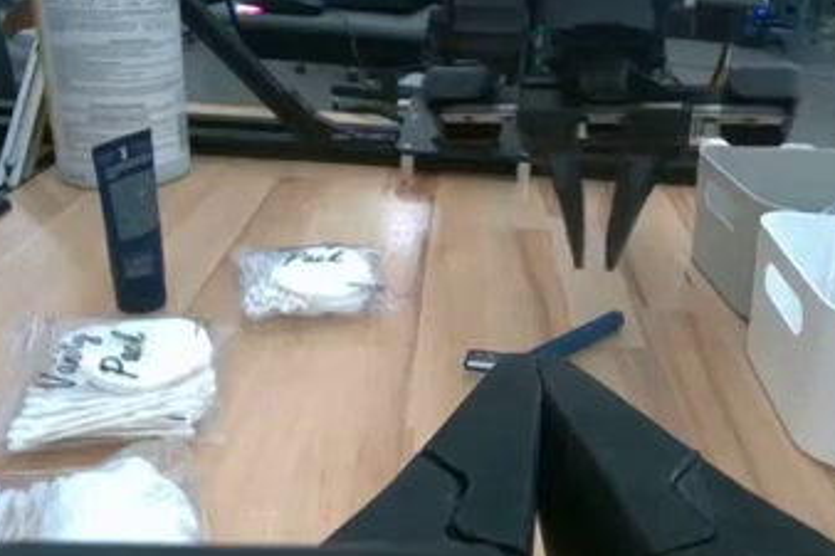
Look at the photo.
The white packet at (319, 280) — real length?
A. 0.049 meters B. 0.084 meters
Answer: B. 0.084 meters
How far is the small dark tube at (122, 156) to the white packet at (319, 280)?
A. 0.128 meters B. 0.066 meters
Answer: A. 0.128 meters
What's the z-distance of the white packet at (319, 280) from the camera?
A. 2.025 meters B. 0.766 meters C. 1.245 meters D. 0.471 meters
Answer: D. 0.471 meters
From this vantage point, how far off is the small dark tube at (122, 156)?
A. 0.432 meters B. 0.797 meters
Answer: A. 0.432 meters
